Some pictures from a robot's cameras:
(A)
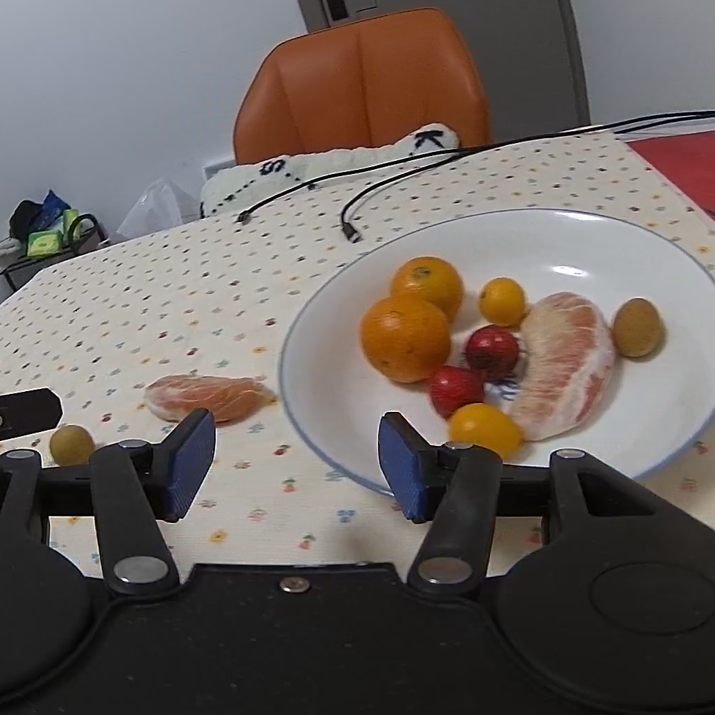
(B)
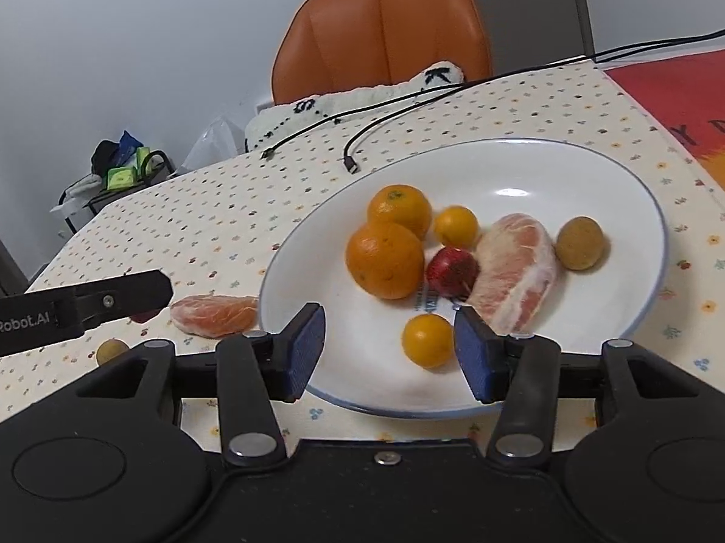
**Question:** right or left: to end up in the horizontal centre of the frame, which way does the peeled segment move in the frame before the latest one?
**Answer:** left

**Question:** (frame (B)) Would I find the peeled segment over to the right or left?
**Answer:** left

